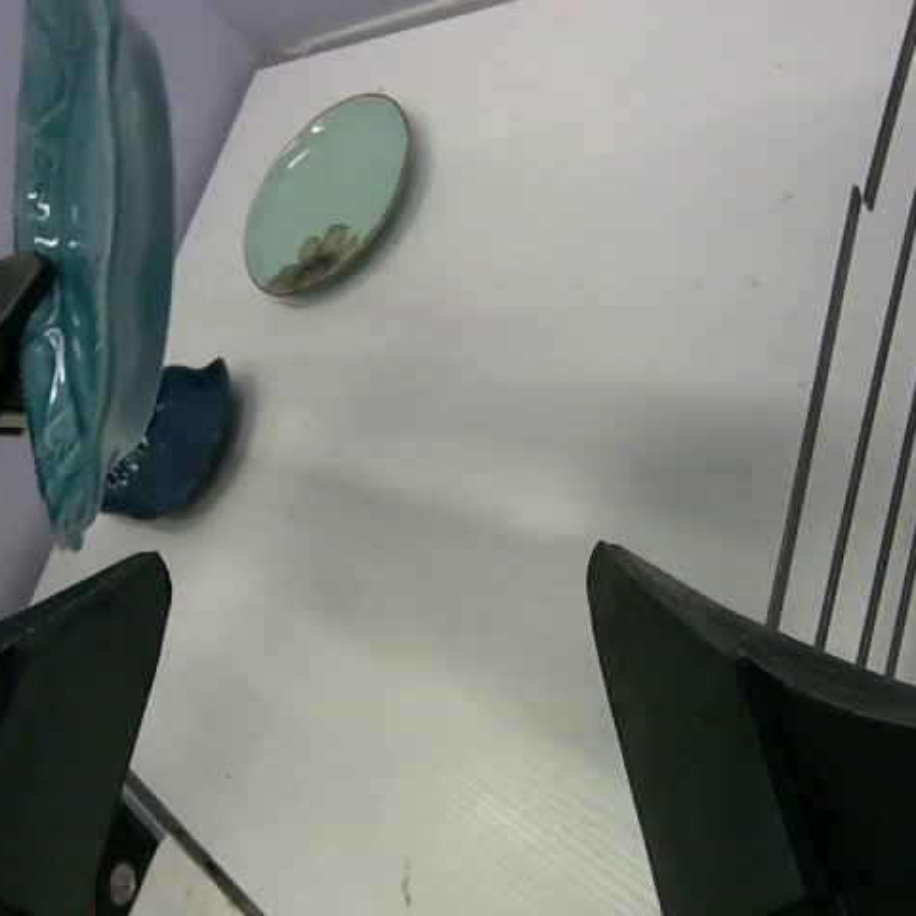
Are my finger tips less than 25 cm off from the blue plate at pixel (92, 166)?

yes

